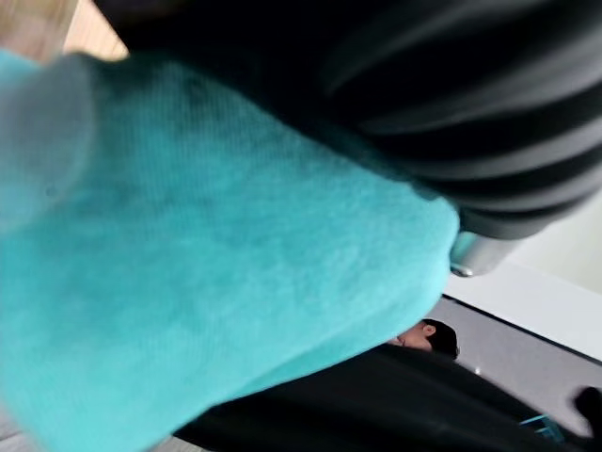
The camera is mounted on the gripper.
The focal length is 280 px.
How much distance separates the camera from the teal cloth @ (x=208, y=283)? (in millimetres) A rough figure will do. -> Approximately 73mm.
How far are point (x=164, y=275) and the teal cloth @ (x=208, y=283) from each other? (in millimetres) A rough figure will do. -> Approximately 11mm.
What's the distance to point (x=14, y=418) from the camera position? (in millimetres) A rough figure will do. -> Approximately 63mm.
Estimate the distance between the camera and point (x=90, y=357). (in millimetres) A rough figure will do. -> Approximately 67mm.
